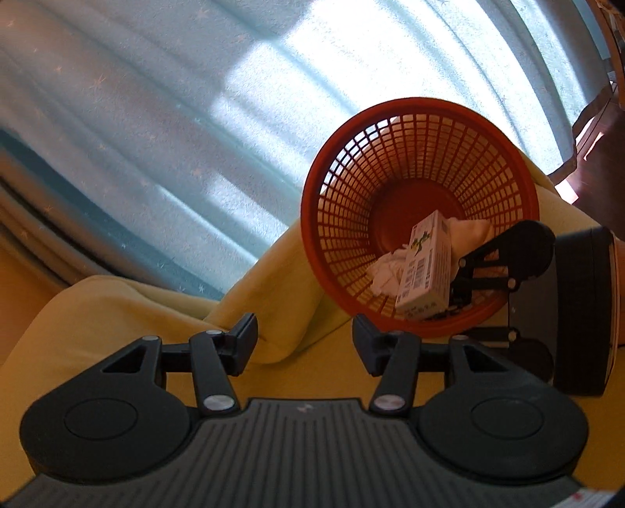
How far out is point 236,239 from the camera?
0.55 metres

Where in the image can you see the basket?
[336,235]

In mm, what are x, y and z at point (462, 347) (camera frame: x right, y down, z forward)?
(51, 32, 81)

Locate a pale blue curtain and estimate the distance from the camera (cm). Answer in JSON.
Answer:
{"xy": [195, 117], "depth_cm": 42.9}

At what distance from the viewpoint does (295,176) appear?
55.0 centimetres

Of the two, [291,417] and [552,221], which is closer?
[291,417]

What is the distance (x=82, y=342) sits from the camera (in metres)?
0.30

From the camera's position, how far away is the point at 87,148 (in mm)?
410

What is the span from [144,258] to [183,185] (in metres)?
0.21

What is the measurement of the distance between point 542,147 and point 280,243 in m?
0.70

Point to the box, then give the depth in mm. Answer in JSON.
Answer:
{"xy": [426, 266], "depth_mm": 234}

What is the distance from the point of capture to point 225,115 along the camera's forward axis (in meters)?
0.48

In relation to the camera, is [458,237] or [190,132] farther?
[190,132]

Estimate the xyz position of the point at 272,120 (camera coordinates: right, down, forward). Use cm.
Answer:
(-5.9, -23.3, 49.7)

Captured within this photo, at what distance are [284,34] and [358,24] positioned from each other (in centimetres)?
13.4

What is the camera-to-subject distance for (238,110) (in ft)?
1.57

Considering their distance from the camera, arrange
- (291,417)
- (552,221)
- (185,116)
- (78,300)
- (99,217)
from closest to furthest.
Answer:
(291,417)
(552,221)
(78,300)
(185,116)
(99,217)

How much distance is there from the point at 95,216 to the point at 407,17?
73.9 cm

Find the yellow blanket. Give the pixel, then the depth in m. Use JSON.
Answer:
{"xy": [117, 313], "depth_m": 0.373}

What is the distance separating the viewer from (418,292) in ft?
0.72

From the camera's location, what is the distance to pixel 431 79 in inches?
18.25
